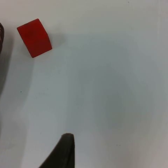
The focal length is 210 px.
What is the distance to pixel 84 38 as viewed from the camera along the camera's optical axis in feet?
1.580

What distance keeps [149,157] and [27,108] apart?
0.798 feet

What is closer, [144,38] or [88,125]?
[88,125]

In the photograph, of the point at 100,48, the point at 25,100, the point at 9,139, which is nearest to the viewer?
the point at 9,139

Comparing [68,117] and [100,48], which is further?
[100,48]

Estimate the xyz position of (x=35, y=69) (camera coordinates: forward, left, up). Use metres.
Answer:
(0.452, 0.102, 0.031)

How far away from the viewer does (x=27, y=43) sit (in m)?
0.422

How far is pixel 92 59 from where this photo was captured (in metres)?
0.459

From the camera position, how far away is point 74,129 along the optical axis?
1.301ft

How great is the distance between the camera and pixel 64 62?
1.502 feet

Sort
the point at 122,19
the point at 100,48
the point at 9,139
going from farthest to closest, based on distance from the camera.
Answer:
the point at 122,19 → the point at 100,48 → the point at 9,139

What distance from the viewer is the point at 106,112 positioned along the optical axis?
40.9 cm

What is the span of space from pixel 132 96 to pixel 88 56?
12.7 centimetres

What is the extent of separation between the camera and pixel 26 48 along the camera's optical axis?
0.475m

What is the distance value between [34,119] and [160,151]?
23.8 cm

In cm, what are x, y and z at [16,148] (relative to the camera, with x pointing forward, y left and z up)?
(38.6, 12.3, -11.6)

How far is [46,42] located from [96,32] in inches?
4.71

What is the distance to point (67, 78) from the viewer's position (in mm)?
442

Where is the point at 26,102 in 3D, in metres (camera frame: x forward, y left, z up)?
(0.421, 0.114, -0.037)

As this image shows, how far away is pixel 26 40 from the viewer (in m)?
0.423

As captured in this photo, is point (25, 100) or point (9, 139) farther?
point (25, 100)

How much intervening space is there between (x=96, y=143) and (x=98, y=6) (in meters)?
0.323

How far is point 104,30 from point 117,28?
29 millimetres
